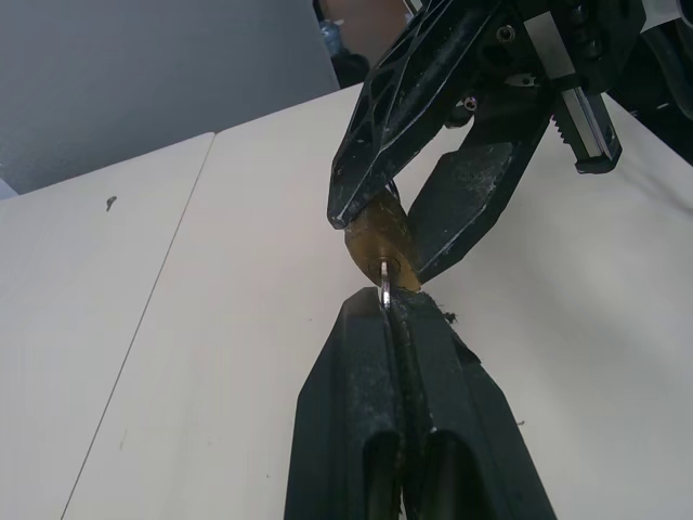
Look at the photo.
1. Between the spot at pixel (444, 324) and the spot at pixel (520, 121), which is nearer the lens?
spot at pixel (444, 324)
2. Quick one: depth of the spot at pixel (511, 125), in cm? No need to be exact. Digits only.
12
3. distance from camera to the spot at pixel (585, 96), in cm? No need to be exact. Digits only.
12
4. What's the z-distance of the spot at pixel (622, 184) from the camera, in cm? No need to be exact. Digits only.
27
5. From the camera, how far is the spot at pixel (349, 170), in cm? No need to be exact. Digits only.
11
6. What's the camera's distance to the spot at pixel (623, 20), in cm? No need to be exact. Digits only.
11
